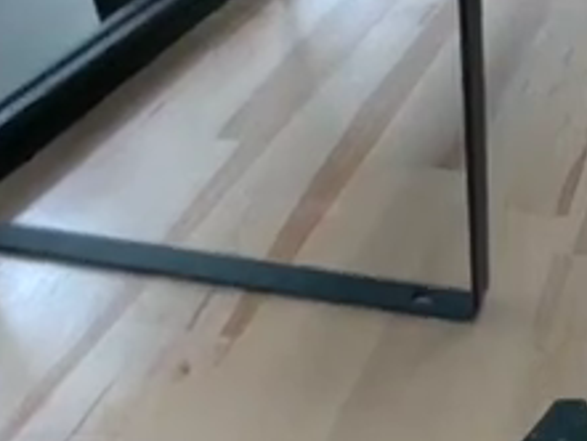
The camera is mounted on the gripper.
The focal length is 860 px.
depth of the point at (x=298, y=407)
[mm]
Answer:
Approx. 258mm
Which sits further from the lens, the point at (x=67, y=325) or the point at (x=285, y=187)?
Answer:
The point at (x=285, y=187)
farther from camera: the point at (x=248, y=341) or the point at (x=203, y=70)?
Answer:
The point at (x=203, y=70)
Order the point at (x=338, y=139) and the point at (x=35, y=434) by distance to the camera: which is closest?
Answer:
The point at (x=35, y=434)
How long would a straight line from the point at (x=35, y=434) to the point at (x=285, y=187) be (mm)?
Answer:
Approx. 139mm
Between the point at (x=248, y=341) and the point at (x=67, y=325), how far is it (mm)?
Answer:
Approx. 63mm
